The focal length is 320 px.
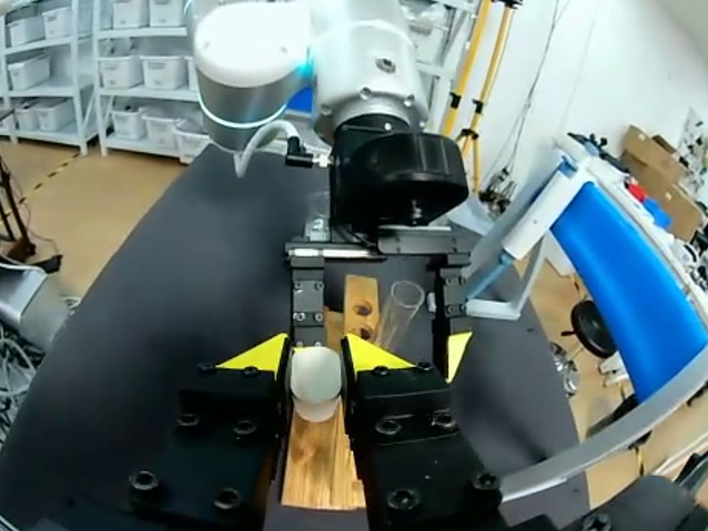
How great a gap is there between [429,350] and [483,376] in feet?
0.281

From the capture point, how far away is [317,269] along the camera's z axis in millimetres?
212

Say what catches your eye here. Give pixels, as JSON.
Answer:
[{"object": "white stopper", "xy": [315, 382]}]

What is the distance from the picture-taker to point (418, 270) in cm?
52.3

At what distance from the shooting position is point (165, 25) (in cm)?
128.6

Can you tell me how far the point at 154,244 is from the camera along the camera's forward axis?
1.394 ft

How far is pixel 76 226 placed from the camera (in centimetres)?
128.9

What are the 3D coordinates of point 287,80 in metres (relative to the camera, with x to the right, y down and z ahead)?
(-0.057, -0.165, 0.252)

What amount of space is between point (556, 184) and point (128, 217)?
6.154 feet

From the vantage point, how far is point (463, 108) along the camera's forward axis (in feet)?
6.846

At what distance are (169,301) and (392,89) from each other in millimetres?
357

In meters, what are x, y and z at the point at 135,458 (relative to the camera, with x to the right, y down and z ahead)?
(-0.201, 0.200, 0.222)

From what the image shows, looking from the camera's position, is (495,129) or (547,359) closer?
(547,359)

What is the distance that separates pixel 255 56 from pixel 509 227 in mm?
331

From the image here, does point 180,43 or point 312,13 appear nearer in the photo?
point 312,13

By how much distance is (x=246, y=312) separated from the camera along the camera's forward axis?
0.392 meters

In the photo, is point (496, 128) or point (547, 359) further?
point (496, 128)

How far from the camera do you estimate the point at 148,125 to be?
1.679 m
